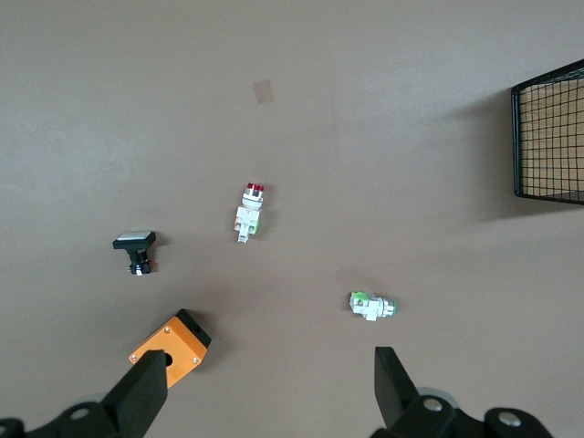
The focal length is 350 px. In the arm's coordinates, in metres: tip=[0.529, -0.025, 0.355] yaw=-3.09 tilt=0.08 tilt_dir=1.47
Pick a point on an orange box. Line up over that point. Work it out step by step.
Orange box: pixel (184, 348)
Where the gripper would land: (290, 224)
Offset right in the picture ~ -0.148 m
Offset up in the picture ~ -0.158 m
Picture right, in the arm's axes = (cos(yaw), sin(yaw)) = (cos(-3.09), sin(-3.09)) = (-0.999, -0.052)
Picture up, in the arm's axes = (-sin(yaw), cos(yaw)) = (0.052, -0.999)
Move = offset right * picture right + offset up * picture up = -0.148 * (-0.999, -0.052) + (-0.158) * (0.052, -0.999) = (0.140, 0.166) m
New position = tip + move = (0.529, -0.025) + (0.140, 0.166) = (0.669, 0.141) m
Distance to move = sqrt(0.140**2 + 0.166**2) = 0.217 m
Lined up to begin with (within 0.02 m)? 0.217 >= 0.02, so no
